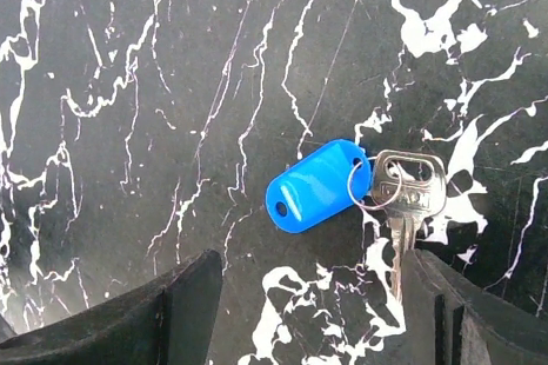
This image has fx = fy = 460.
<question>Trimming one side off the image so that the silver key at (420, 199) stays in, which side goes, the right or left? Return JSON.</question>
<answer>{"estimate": "left"}</answer>
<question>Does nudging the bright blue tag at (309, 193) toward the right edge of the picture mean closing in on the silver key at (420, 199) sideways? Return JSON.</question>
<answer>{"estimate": "yes"}</answer>
